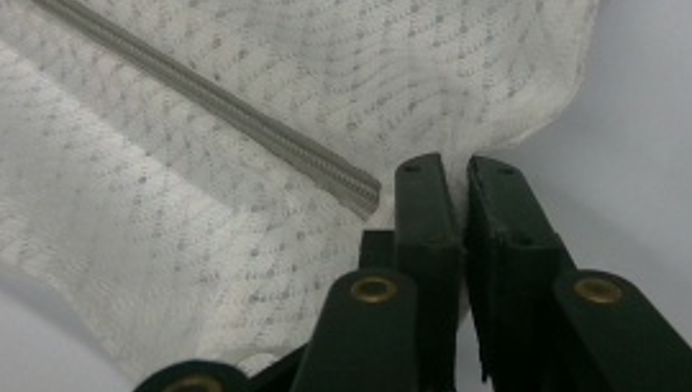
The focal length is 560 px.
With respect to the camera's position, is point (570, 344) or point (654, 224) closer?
point (570, 344)

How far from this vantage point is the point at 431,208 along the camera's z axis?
0.084 m

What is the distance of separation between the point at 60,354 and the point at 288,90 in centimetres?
8.9

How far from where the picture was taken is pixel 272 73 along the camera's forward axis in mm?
133

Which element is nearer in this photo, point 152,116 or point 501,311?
point 501,311

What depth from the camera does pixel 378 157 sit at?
0.417 feet

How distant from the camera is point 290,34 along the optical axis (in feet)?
0.454

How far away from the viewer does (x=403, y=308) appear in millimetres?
67

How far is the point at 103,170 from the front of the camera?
145mm

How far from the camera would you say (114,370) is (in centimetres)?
13.9

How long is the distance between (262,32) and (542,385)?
0.103 metres

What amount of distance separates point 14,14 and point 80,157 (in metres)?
0.051

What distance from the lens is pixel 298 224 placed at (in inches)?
5.00

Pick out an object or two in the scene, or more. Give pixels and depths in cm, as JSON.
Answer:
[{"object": "bag", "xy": [249, 26], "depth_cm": 13.7}]

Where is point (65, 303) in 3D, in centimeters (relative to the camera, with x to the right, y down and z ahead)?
(-6.6, 2.5, 14.1)

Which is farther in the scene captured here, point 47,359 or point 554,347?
point 47,359

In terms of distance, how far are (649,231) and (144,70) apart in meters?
0.138

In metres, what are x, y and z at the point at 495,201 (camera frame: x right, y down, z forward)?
(0.023, 0.001, 0.083)
